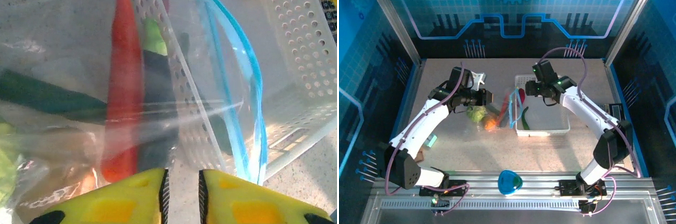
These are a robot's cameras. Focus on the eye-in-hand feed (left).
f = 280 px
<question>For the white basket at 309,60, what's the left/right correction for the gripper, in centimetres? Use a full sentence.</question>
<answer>Lining my fingers up with the white basket at 309,60 takes a sideways move of 19.1 cm right.</answer>
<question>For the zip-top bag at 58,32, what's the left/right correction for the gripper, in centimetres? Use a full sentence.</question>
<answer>Lining my fingers up with the zip-top bag at 58,32 takes a sideways move of 13.4 cm left.</answer>
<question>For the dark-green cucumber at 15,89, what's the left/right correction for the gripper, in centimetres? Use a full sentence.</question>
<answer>Lining my fingers up with the dark-green cucumber at 15,89 takes a sideways move of 16.0 cm left.</answer>
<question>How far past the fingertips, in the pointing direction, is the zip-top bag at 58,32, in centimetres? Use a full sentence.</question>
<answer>Moving straight along its axis, the tool tip reaches the level of the zip-top bag at 58,32 after 21.5 cm.</answer>
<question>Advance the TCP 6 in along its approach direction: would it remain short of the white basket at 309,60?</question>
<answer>yes</answer>
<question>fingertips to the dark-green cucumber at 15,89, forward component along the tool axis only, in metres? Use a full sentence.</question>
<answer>To be level with the dark-green cucumber at 15,89, the gripper must still advance 0.160 m.</answer>
